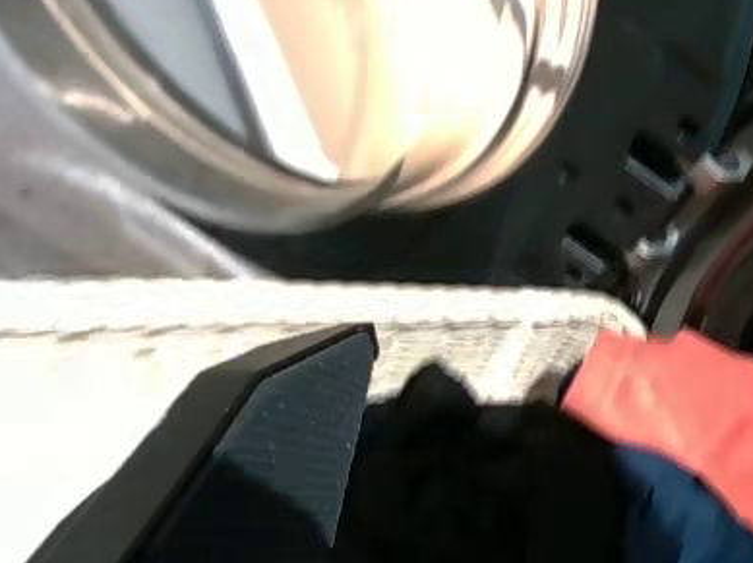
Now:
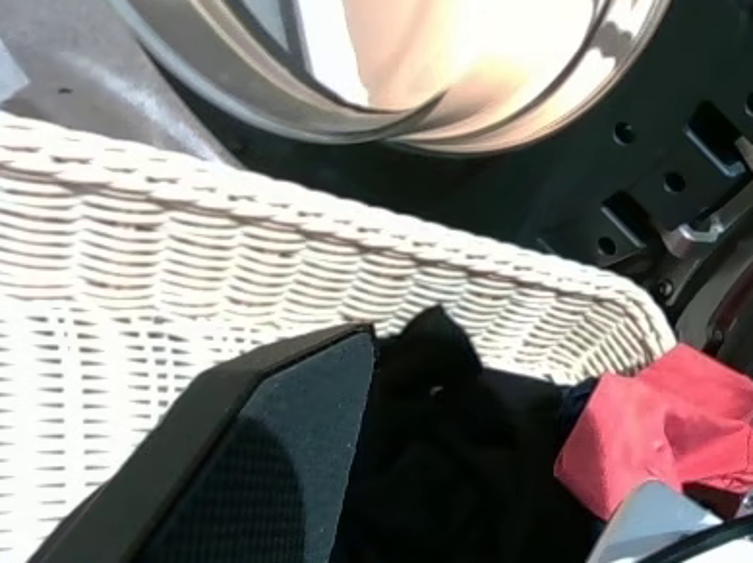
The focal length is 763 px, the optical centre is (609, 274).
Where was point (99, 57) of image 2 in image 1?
[53, 148]
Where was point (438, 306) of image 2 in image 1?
[430, 363]
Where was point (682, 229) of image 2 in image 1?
[641, 244]
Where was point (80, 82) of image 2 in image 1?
[39, 179]
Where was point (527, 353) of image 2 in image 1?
[516, 384]
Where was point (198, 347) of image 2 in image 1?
hidden
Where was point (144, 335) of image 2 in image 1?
hidden
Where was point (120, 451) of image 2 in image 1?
hidden
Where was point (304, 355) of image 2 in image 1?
on the gripper
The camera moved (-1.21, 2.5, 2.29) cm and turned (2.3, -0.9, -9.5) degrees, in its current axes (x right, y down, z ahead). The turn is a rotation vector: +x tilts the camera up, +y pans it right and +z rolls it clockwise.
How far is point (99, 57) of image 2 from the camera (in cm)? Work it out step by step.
Same point in image 1: (53, 148)
Lens distortion: too large to triangulate
Estimated depth ~ 64.4 cm
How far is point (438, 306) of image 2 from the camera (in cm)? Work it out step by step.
Same point in image 1: (430, 363)
Lens distortion: small
With the camera's turn undone = (430, 363) rotated by (-2.3, 0.9, 9.5) degrees = (427, 364)
Shift in y = 364 - 306 = 58 px
Pixels from centre = 364 - 274 = 90 px
Depth = (focal length * move down - pixels from centre * move ahead) / shift = (763 * 2.5 - 90 * 2.29) / 58 = (1907.5 - 206.1) / 58 = 1701.4 / 58 = 29.3 cm
